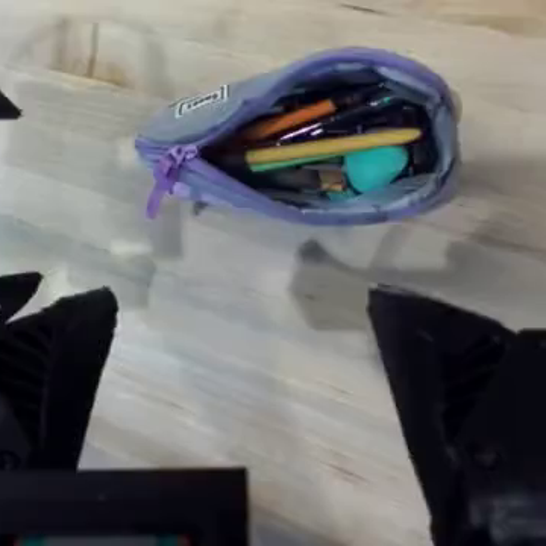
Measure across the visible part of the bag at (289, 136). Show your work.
True size ≈ 20.7 cm
Edges: (138, 136), (457, 136)
Apparent size = 457 - 138 = 319 px
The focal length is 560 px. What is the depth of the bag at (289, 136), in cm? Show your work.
Depth = focal length × true size / apparent size = 560 × 20.7 / 319 = 36.3 cm
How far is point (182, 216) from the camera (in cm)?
45.4
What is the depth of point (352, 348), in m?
0.420
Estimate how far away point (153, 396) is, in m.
0.482
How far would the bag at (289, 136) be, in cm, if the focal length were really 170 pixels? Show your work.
Depth = focal length × true size / apparent size = 170 × 20.7 / 319 = 11.0 cm
